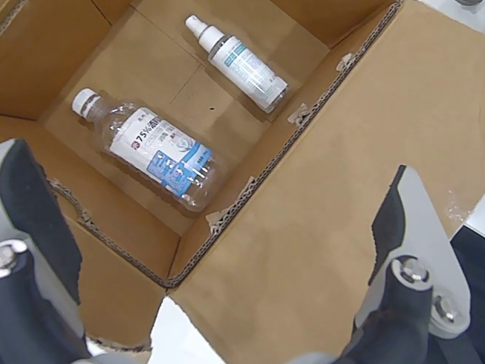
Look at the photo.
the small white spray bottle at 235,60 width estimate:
4.0 centimetres.
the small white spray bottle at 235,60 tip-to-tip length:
14.1 centimetres.
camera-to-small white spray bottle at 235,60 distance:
38.8 centimetres.
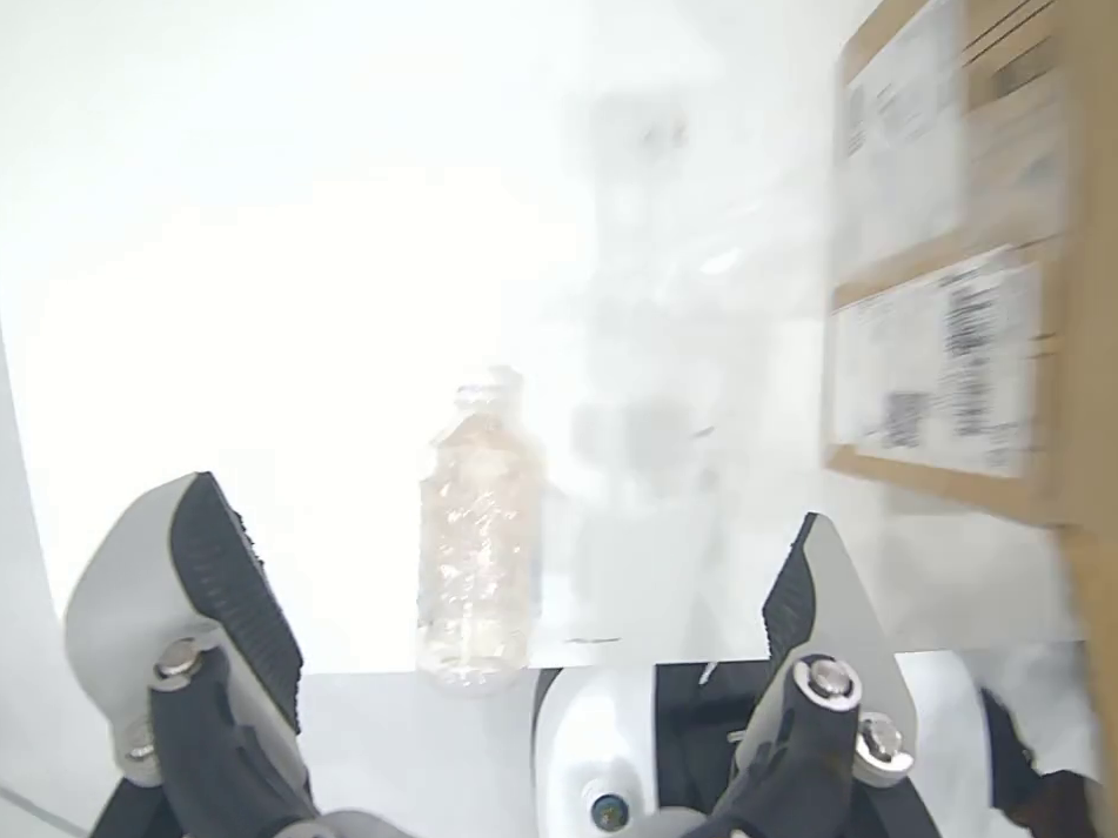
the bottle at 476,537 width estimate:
7.0 centimetres.
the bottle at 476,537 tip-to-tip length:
17.7 centimetres.
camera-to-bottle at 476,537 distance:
30.2 centimetres.
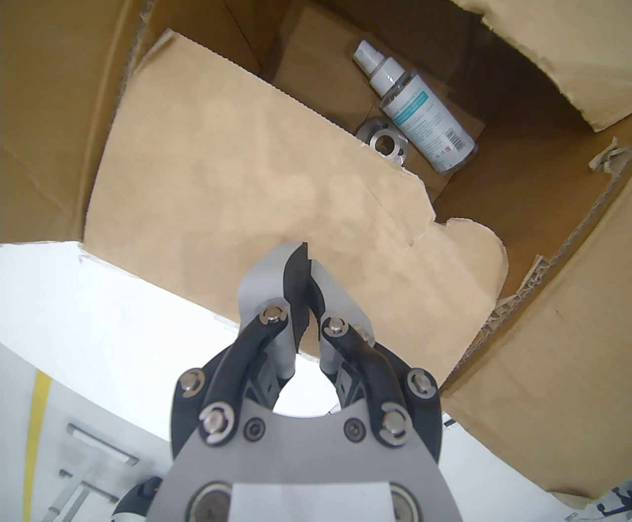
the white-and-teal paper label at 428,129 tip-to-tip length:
8.3 centimetres.
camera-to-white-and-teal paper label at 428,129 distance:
20.1 centimetres.
